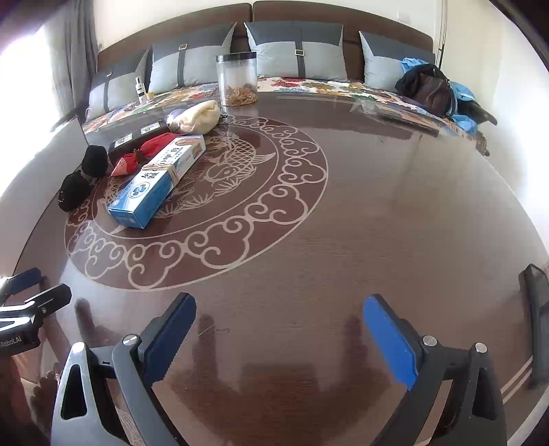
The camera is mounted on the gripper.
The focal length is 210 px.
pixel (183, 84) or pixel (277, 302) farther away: pixel (183, 84)
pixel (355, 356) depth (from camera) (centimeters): 11
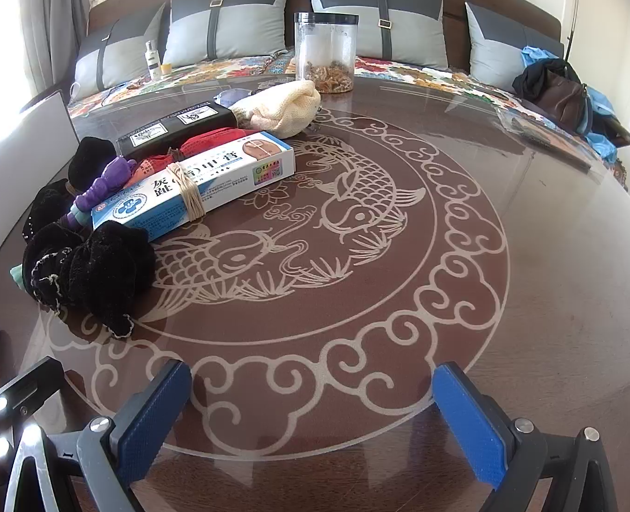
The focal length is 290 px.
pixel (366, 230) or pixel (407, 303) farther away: pixel (366, 230)
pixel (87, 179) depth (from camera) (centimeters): 17
